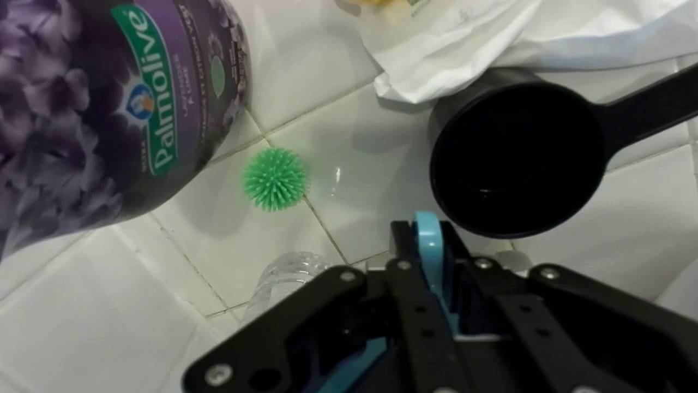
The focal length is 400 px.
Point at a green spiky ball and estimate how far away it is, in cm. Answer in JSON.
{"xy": [276, 179], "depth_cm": 23.6}
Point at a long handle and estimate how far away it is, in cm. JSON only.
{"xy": [651, 109], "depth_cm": 16.5}
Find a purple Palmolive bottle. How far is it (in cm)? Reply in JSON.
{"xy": [163, 98], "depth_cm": 15.0}
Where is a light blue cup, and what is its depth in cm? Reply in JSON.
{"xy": [431, 254], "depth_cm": 15.1}
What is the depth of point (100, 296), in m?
0.270
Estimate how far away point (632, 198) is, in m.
0.248
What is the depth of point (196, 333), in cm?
32.8
